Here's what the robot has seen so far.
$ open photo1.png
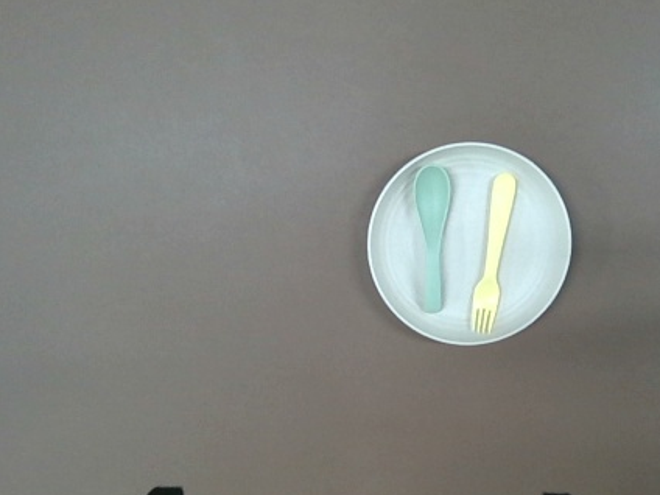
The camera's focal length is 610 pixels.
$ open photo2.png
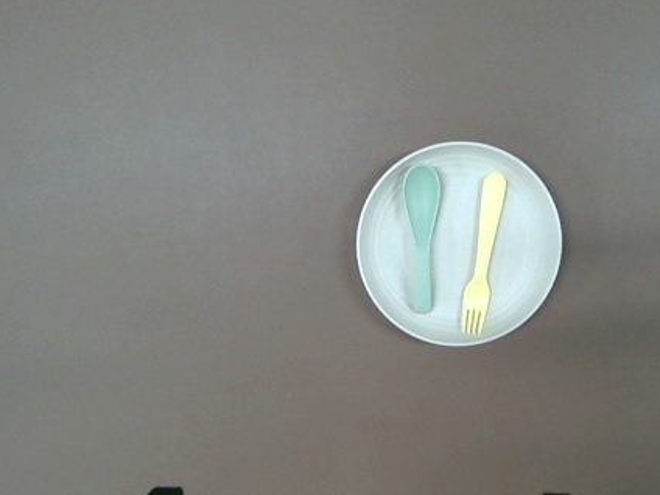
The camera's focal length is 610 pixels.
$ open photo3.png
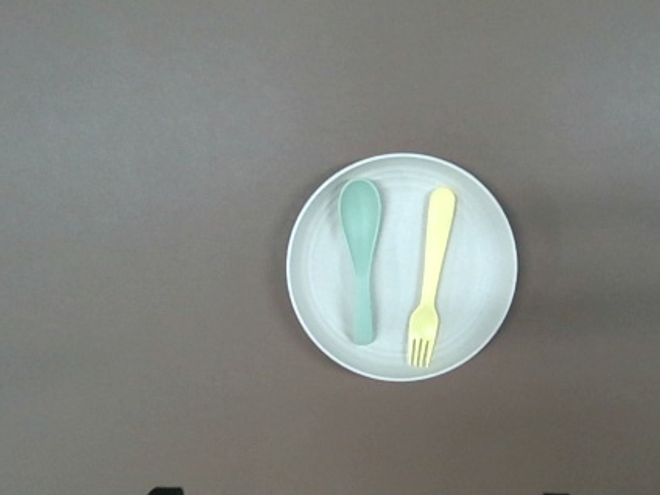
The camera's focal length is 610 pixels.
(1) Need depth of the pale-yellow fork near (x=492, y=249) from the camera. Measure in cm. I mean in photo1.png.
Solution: About 59 centimeters
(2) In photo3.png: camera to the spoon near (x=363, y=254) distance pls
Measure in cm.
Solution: About 53 centimeters
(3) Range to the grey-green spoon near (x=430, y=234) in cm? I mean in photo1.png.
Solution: About 60 centimeters
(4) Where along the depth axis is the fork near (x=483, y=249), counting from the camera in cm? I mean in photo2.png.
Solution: About 59 centimeters
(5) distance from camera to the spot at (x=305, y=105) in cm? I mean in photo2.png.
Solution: About 61 centimeters
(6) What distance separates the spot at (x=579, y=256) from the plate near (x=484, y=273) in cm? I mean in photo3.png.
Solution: About 9 centimeters
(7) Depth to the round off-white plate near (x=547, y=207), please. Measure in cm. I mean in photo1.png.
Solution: About 58 centimeters
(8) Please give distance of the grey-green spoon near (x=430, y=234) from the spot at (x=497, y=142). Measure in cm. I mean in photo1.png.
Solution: About 11 centimeters
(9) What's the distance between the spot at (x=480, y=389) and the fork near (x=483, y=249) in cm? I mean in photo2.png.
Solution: About 15 centimeters
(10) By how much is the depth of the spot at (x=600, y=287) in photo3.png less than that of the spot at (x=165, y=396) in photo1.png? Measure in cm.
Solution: 14 centimeters
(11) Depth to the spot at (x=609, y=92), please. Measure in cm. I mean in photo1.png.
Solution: About 57 centimeters
